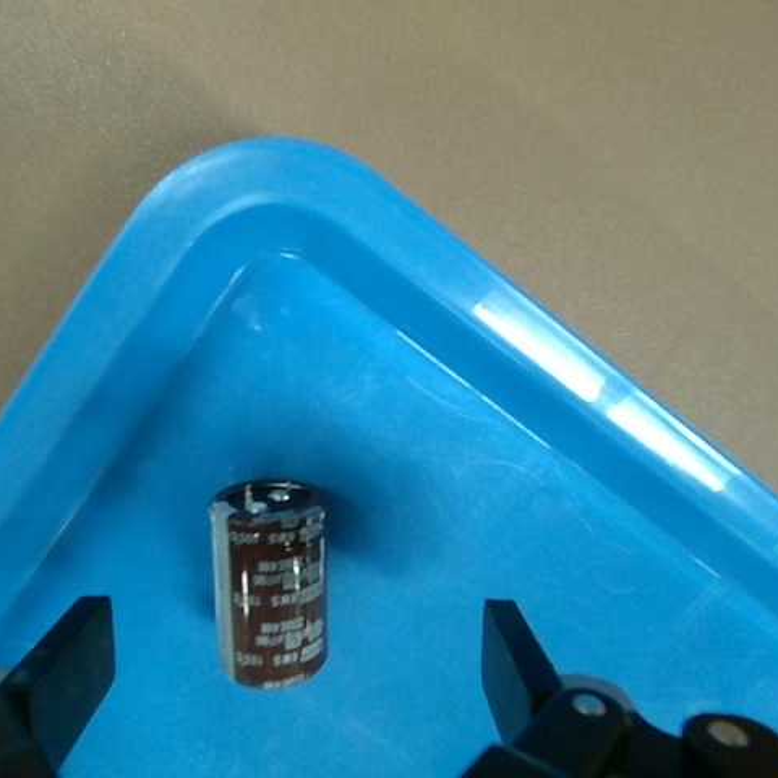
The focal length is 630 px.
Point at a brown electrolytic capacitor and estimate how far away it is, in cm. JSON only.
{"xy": [274, 582], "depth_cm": 15.1}
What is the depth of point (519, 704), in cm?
11.9
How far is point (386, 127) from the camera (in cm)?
15.9
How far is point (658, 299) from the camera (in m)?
0.17
